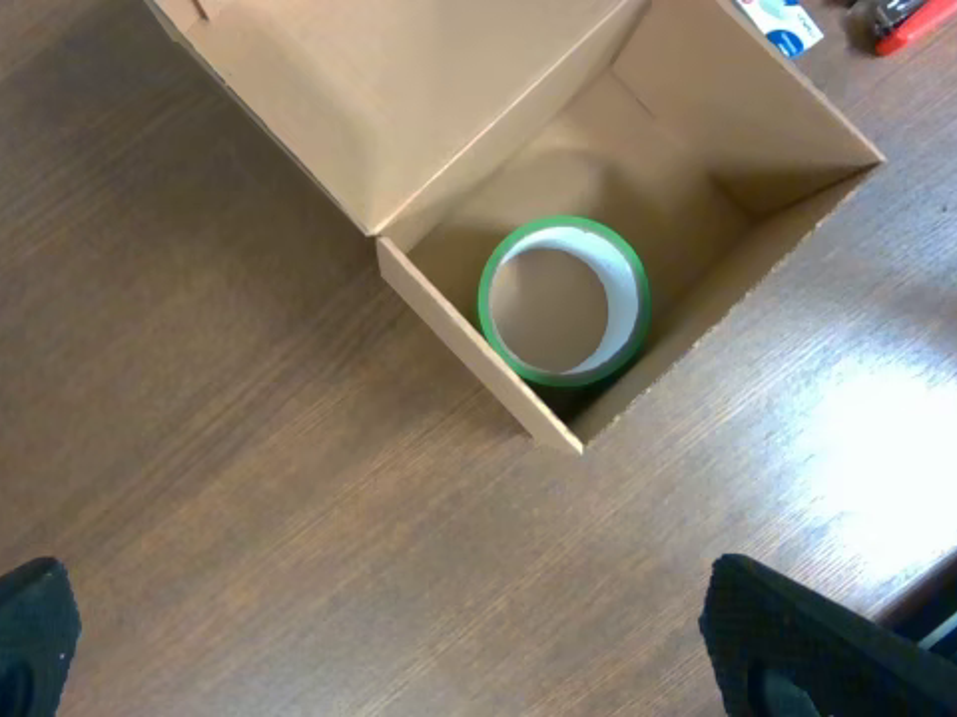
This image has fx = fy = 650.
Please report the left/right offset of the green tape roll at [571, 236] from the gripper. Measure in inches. 3.7in right
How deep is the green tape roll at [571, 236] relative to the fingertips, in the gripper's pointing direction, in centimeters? Approx. 27.9cm
